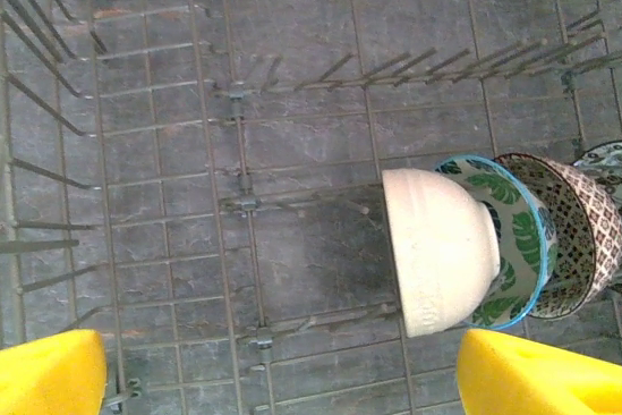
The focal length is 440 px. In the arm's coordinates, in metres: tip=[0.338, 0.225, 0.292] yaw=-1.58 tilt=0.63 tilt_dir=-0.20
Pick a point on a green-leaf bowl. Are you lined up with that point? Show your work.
Green-leaf bowl: pixel (514, 245)
Spot straight below the gripper: (235, 280)
Error right in the picture: about 0.206 m
Error up in the picture: about 0.027 m
Picture right, in the arm's axes = (cos(yaw), sin(yaw)) = (cos(-1.58), sin(-1.58)) = (-0.009, -1.000)
Picture up, in the arm's axes = (-sin(yaw), cos(yaw)) = (1.000, -0.009)
Move = error right * picture right + error up * picture up = 0.206 * (-0.009, -1.000) + 0.027 * (1.000, -0.009) = (0.025, -0.206) m
Target = tip + move = (0.338, 0.225) + (0.025, -0.206) = (0.363, 0.019) m
Distance to move = sqrt(0.025^2 + (-0.206)^2) = 0.208 m
Lined up (within 0.02 m)? 0.208 >= 0.02, so no
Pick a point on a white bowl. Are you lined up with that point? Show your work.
White bowl: pixel (441, 251)
Spot straight below the gripper: (235, 280)
Error right in the picture: about 0.114 m
Error up in the picture: about 0.022 m
Picture right, in the arm's axes = (cos(yaw), sin(yaw)) = (cos(-1.58), sin(-1.58)) = (-0.009, -1.000)
Picture up, in the arm's axes = (-sin(yaw), cos(yaw)) = (1.000, -0.009)
Move = error right * picture right + error up * picture up = 0.114 * (-0.009, -1.000) + 0.022 * (1.000, -0.009) = (0.021, -0.114) m
Target = tip + move = (0.338, 0.225) + (0.021, -0.114) = (0.359, 0.111) m
Distance to move = sqrt(0.021^2 + (-0.114)^2) = 0.116 m
Lined up (within 0.02 m)? 0.116 >= 0.02, so no
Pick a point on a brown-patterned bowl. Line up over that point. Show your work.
Brown-patterned bowl: pixel (577, 234)
Spot straight below the gripper: (235, 280)
Error right in the picture: about 0.209 m
Error up in the picture: about 0.032 m
Picture right, in the arm's axes = (cos(yaw), sin(yaw)) = (cos(-1.58), sin(-1.58)) = (-0.009, -1.000)
Picture up, in the arm's axes = (-sin(yaw), cos(yaw)) = (1.000, -0.009)
Move = error right * picture right + error up * picture up = 0.209 * (-0.009, -1.000) + 0.032 * (1.000, -0.009) = (0.030, -0.209) m
Target = tip + move = (0.338, 0.225) + (0.030, -0.209) = (0.368, 0.016) m
Distance to move = sqrt(0.030^2 + (-0.209)^2) = 0.211 m
Lined up before moving (within 0.02 m)? 0.211 >= 0.02, so no
